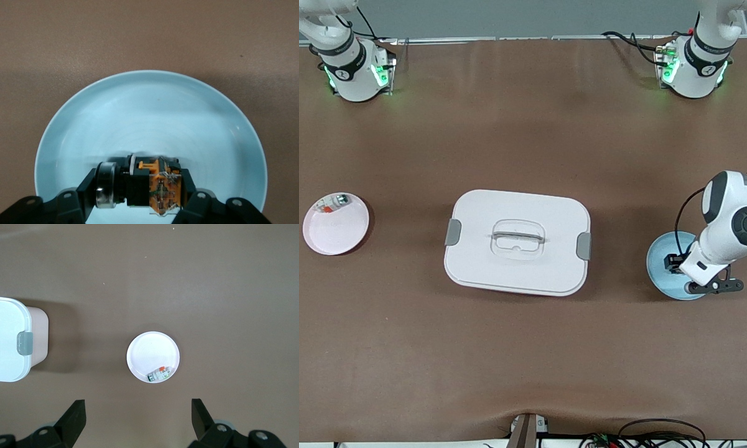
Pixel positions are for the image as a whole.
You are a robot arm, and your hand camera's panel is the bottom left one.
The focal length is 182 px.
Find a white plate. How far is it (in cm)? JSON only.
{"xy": [149, 350], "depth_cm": 64.2}
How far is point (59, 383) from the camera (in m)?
0.669
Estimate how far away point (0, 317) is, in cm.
48.6
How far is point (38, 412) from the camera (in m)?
0.685
